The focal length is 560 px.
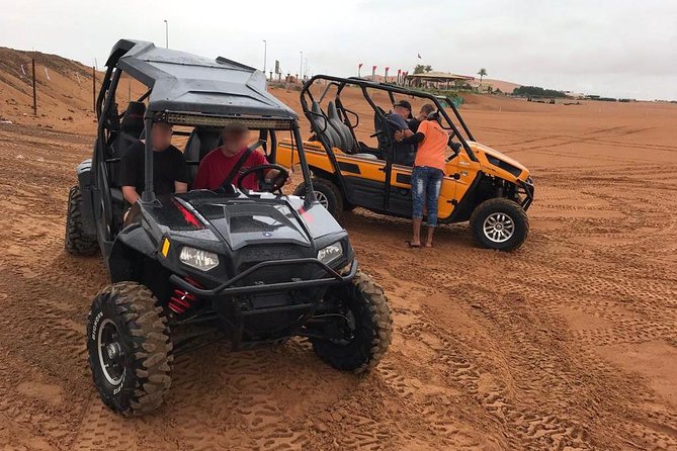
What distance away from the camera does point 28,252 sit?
5.64m

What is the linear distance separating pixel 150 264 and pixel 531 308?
3.46m

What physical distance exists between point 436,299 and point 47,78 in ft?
107

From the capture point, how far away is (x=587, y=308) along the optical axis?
5246 mm

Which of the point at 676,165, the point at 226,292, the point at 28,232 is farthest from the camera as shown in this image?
the point at 676,165

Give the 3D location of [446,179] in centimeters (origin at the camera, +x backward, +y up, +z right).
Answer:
(-711, 58, 137)

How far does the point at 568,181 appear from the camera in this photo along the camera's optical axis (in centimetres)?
1286

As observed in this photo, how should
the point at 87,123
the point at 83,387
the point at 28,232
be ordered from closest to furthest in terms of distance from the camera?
the point at 83,387 < the point at 28,232 < the point at 87,123

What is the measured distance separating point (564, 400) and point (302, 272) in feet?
6.44

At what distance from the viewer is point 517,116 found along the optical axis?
36.4 metres

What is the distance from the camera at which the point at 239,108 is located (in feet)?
11.1

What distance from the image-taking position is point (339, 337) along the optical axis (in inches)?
146

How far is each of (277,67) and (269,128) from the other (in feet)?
209

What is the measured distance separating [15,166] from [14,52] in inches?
1198

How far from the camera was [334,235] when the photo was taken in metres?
3.33

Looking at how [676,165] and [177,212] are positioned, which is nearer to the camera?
[177,212]

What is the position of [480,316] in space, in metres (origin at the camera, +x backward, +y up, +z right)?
(-4.99, -0.80, 1.25)

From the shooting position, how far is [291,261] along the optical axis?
2918 mm

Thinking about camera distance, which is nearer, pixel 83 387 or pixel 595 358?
pixel 83 387

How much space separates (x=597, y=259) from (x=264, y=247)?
5.19m

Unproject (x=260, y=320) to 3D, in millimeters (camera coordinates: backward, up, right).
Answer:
(-3078, -517, -425)

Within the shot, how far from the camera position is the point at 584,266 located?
6.53m

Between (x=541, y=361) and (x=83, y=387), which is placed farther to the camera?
(x=541, y=361)
